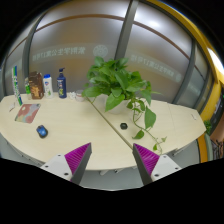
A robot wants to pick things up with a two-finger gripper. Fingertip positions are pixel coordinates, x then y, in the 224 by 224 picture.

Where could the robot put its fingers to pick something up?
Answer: [[150, 146], [159, 151]]

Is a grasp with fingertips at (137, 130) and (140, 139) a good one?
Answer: Yes

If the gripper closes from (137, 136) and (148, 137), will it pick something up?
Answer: No

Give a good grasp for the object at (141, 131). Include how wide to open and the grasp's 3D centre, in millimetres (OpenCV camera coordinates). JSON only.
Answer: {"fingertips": [[135, 130], [142, 140]], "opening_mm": 77, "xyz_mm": [151, 132, 463]}

